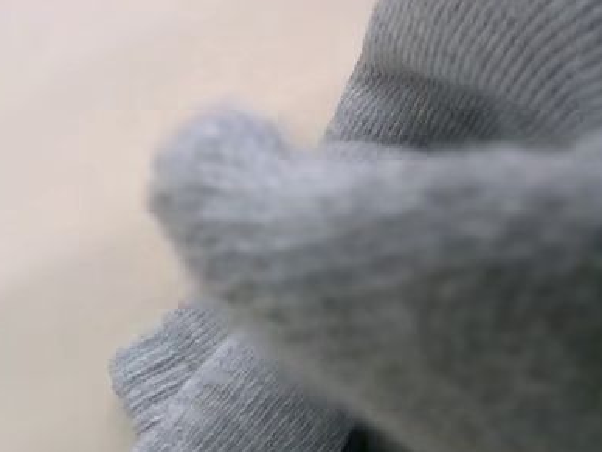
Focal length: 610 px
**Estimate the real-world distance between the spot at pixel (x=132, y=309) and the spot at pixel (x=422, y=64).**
0.077 metres

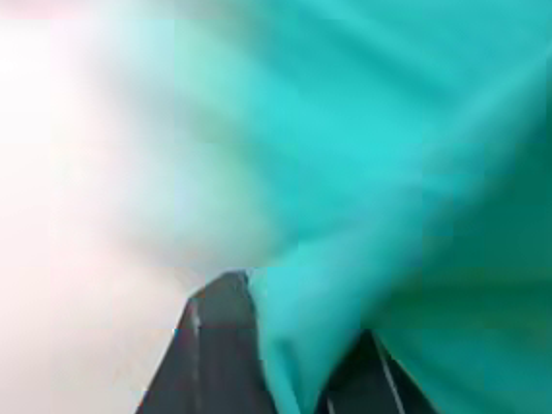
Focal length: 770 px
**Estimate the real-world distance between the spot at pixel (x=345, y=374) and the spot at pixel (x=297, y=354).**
0.005 metres

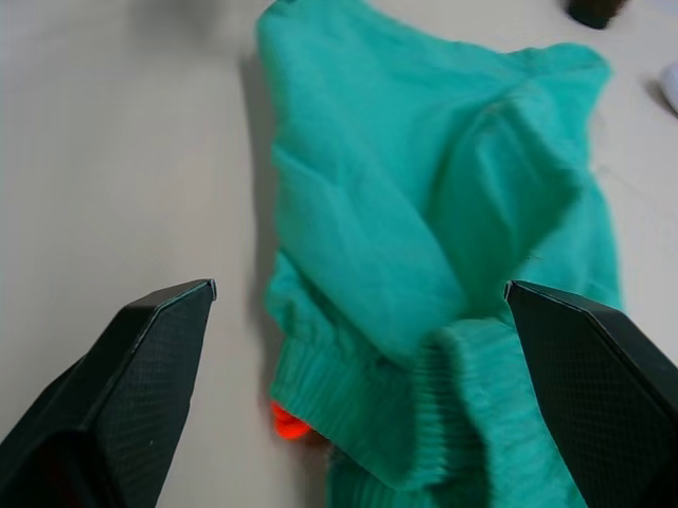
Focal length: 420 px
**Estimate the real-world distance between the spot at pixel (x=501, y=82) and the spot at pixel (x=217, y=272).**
0.246 metres

